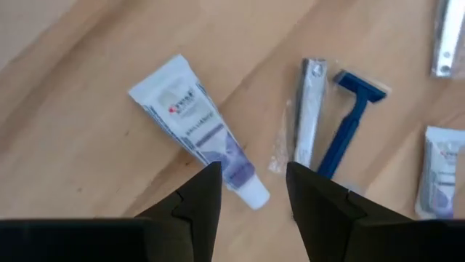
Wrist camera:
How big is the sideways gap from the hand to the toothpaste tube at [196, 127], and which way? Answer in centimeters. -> Left by 3.2 cm.
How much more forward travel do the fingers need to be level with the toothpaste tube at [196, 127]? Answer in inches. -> 1.3 in.
